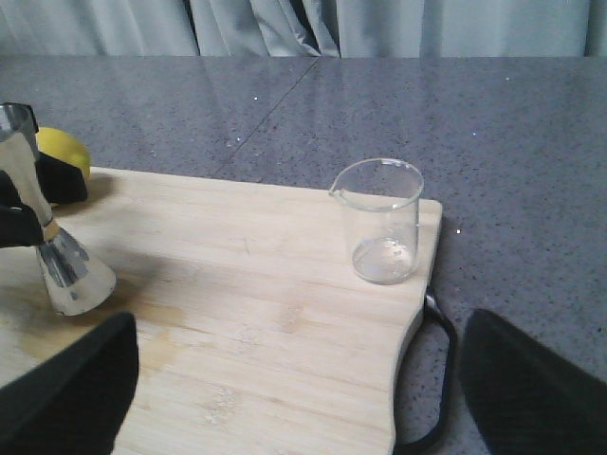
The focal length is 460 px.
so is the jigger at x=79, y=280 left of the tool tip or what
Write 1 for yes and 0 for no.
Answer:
1
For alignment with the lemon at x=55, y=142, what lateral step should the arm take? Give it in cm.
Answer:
19.4 centimetres to the left.
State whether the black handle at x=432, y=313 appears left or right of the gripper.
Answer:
Right.
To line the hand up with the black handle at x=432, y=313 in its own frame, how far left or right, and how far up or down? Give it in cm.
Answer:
7.3 centimetres to the right; 7.4 centimetres down.
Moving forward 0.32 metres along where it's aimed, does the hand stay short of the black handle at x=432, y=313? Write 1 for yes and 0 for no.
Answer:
0
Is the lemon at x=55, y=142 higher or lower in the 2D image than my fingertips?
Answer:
Higher.
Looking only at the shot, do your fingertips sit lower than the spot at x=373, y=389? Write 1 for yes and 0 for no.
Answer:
0.
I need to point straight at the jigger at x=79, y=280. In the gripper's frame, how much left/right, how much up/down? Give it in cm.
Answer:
13.1 centimetres to the left; 5.8 centimetres down.
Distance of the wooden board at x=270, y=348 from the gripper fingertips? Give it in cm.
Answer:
14.2 centimetres.
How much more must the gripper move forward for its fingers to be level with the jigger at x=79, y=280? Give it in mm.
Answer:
145 millimetres.
